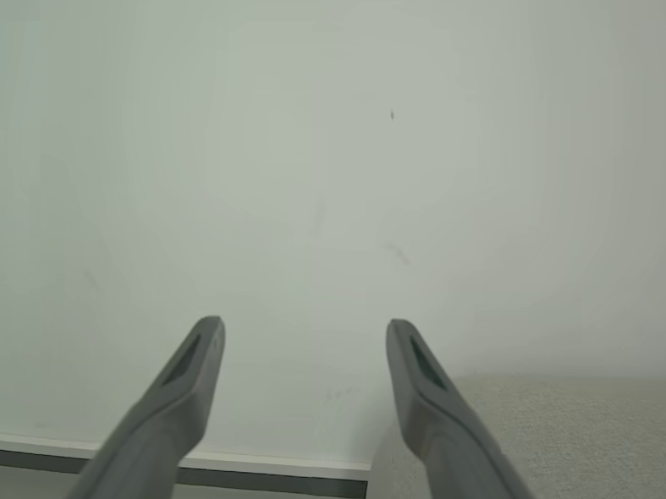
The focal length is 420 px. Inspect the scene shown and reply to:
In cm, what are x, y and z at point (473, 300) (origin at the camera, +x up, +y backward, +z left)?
(-7.2, -57.3, -19.1)

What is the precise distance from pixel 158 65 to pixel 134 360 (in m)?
0.417

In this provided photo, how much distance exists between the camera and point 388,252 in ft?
1.824

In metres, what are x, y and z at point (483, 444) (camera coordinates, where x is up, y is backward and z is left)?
(-0.034, -0.068, -0.026)

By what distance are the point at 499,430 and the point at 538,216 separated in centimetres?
29.5

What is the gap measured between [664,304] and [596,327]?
9.0cm

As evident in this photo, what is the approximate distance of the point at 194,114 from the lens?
512mm

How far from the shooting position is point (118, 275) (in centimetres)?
56.7

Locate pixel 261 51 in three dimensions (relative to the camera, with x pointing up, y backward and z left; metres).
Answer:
(0.225, -0.495, 0.084)

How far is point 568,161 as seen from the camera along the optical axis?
1.706 ft

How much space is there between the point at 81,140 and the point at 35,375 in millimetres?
392

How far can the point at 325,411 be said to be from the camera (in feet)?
2.063

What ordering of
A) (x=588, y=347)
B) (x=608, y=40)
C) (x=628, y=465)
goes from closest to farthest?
(x=628, y=465)
(x=608, y=40)
(x=588, y=347)

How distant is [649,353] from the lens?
58.6cm

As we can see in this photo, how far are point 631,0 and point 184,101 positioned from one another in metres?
0.504

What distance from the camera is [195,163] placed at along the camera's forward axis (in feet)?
1.730

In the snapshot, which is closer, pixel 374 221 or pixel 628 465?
pixel 628 465

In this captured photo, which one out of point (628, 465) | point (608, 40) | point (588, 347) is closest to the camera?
point (628, 465)

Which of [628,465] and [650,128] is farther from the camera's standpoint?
[650,128]

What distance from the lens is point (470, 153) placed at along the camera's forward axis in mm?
520

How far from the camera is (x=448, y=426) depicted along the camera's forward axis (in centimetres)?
7.3

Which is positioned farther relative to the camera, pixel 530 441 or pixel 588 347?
pixel 588 347

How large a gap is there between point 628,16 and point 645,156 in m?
0.154
